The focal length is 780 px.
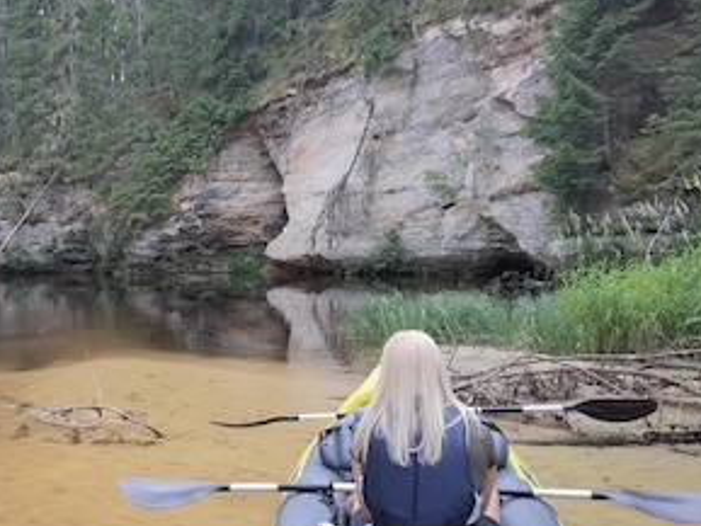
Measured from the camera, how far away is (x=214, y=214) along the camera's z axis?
27.8 metres

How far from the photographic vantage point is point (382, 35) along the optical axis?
22562mm

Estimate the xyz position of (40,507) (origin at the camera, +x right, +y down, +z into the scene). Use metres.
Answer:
(-2.07, 1.65, 4.88)

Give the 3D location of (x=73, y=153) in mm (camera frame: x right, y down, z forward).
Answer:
(-11918, -4764, 32350)

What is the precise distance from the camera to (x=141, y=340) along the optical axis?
13520mm

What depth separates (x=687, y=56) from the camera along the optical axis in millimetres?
15793

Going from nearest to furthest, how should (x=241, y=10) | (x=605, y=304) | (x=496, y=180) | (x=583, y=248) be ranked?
1. (x=605, y=304)
2. (x=583, y=248)
3. (x=496, y=180)
4. (x=241, y=10)

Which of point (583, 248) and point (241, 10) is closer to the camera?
point (583, 248)

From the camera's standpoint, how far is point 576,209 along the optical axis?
17.1m

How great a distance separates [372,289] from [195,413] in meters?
13.6

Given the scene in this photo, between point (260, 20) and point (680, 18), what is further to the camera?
point (260, 20)

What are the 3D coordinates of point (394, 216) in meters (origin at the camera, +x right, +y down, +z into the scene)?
(1.07, -1.24, 22.15)

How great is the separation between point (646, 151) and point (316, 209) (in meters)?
9.96

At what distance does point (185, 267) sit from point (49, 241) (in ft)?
27.3

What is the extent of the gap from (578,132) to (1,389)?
40.2ft

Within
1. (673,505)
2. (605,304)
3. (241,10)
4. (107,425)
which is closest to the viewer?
(673,505)

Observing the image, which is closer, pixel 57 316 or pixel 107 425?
pixel 107 425

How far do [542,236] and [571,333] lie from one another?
367 inches

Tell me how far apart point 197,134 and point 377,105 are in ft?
24.8

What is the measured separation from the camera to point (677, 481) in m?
5.80

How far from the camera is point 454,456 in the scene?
3.25 meters

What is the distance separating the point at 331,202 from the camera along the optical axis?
77.1 feet

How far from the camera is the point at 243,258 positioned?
28.7 meters
